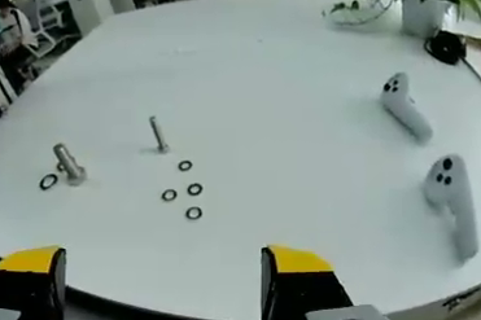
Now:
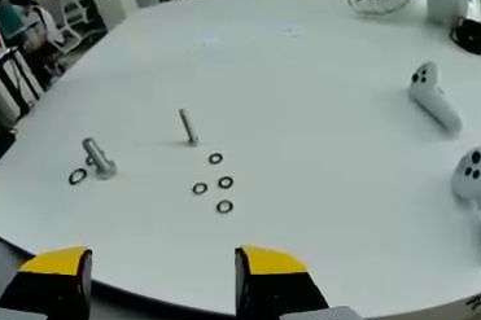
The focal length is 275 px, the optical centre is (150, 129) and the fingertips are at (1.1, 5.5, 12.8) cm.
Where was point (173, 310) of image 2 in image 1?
[145, 315]
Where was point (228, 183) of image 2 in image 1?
[197, 190]
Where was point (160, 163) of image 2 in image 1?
[130, 170]
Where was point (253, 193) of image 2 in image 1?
[222, 199]
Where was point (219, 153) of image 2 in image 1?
[189, 160]
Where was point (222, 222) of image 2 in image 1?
[191, 228]
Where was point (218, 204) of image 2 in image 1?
[187, 210]
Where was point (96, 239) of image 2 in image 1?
[70, 242]
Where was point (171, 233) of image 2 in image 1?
[141, 239]
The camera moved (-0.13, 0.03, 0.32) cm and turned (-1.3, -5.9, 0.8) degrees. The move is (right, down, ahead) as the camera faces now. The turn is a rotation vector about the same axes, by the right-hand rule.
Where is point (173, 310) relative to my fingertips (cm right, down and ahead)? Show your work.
In image 1: (145, 315)
Lens distortion: too large to triangulate
Depth by eye: about 23.1 cm
Right of the camera: about 2.2 cm
Down from the camera: about 18.1 cm
Offset = (right, down, depth) - fingertips = (2.2, 18.1, 23.1) - (1.1, 5.5, 12.8) = (1.1, 12.6, 10.3) cm
Would closing now pinch that exact spot? no
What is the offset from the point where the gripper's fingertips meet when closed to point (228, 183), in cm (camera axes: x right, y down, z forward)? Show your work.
In image 1: (197, 190)
Lens distortion: small
Corrected for the turn = (197, 190) rotated by (1.3, 5.9, -0.8) degrees = (227, 184)
Parallax in x = 227 - 228 = -1 px, too small to triangulate
Depth by eye: about 32.5 cm
Right of the camera: about 9.6 cm
Down from the camera: about 6.7 cm
Offset = (right, down, depth) - fingertips = (9.6, 6.7, 32.5) - (1.1, 5.5, 12.8) = (8.5, 1.2, 19.7) cm
Would closing now pinch that exact spot? no
